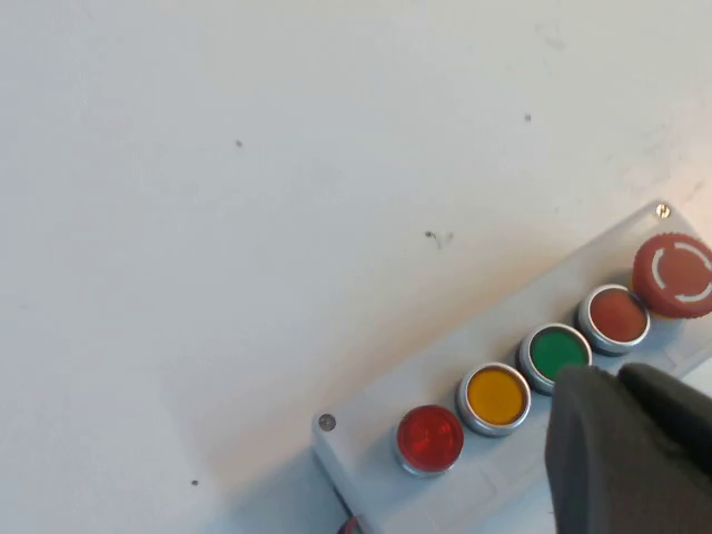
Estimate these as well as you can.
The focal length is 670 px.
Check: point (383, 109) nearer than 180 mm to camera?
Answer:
No.
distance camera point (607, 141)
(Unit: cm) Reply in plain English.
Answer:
The distance from the camera to point (607, 141) is 42.5 cm.
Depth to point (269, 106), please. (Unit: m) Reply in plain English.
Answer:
Measured from the camera, point (269, 106) is 0.425 m away.
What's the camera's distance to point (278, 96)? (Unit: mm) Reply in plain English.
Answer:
Point (278, 96) has a depth from the camera of 428 mm.
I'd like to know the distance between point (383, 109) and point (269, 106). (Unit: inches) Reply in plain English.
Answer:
Going straight from point (383, 109) to point (269, 106) covers 2.8 in.
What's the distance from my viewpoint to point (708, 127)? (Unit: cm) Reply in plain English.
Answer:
The distance between the lens and point (708, 127) is 43.3 cm.
